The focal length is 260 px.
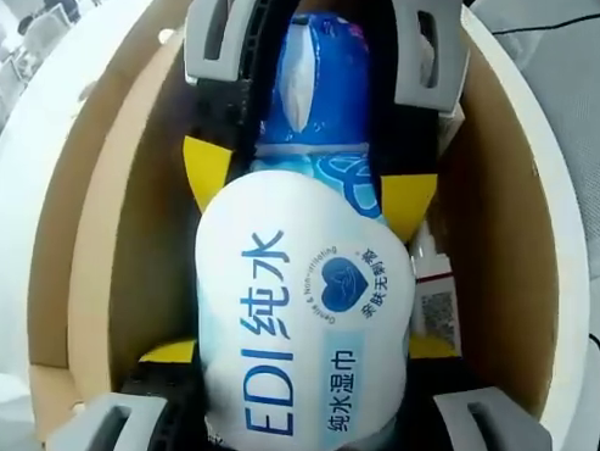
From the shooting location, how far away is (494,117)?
0.089 meters

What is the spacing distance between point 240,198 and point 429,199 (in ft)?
0.214

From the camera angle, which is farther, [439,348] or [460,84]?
[439,348]

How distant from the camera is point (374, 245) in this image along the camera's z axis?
8.0cm

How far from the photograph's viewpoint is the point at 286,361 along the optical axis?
0.076 meters

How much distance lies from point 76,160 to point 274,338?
0.226 m

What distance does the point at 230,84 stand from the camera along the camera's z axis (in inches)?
2.89

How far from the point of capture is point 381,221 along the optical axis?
0.087 meters

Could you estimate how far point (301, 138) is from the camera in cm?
11.5

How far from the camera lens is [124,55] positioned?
0.566 ft

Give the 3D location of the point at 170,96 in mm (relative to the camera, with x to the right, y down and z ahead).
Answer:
(-58, -58, 96)

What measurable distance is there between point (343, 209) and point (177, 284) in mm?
75

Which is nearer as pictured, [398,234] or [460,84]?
[460,84]

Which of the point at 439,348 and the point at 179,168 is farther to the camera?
the point at 179,168

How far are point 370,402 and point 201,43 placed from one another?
13.5 cm

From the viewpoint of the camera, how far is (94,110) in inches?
6.72

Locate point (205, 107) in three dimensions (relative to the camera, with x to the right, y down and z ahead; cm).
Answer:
(-3.2, -4.0, 7.8)

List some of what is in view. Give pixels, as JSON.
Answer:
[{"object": "open shoe box", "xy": [100, 249]}]
